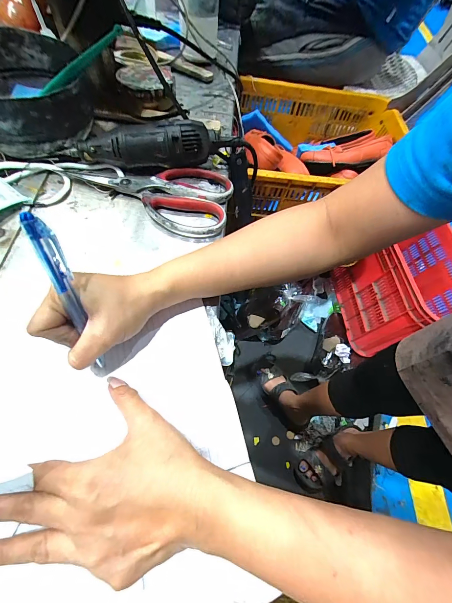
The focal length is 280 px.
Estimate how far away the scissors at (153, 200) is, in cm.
34.6
